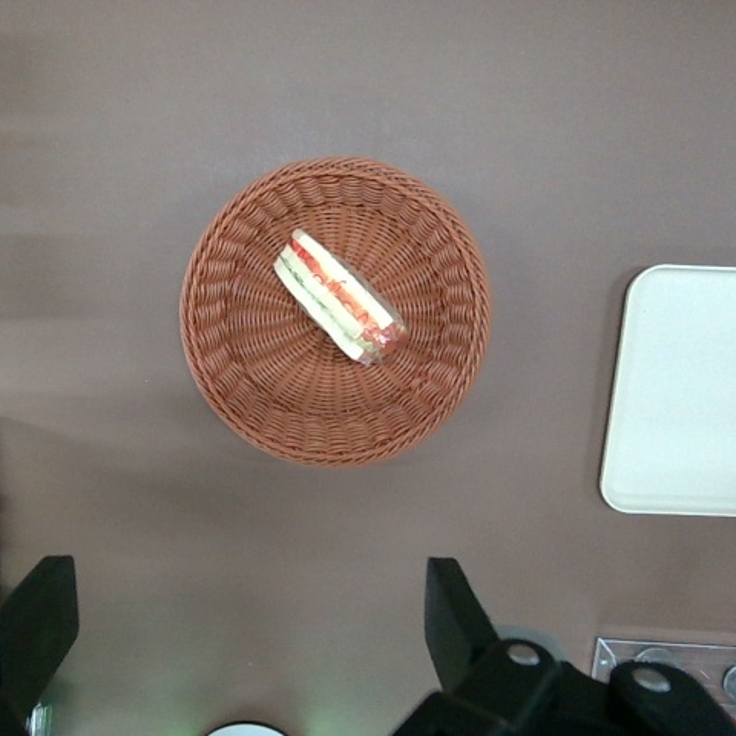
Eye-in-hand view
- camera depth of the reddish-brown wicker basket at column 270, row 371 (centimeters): 62.0
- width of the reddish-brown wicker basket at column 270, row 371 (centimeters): 29.1
